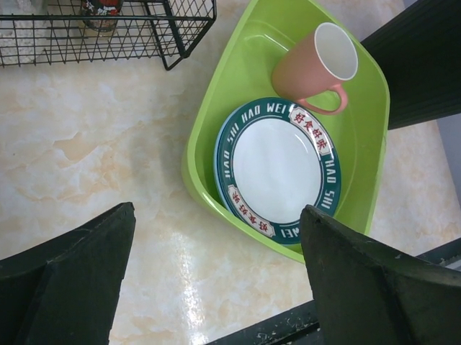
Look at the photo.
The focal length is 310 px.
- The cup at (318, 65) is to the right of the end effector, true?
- yes
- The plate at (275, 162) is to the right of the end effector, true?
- yes
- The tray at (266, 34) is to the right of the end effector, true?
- yes
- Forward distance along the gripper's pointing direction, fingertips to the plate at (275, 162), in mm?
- 212 millimetres
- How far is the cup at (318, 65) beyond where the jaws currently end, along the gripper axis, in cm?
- 28.1 centimetres
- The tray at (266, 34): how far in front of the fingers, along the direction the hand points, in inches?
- 16.3 inches
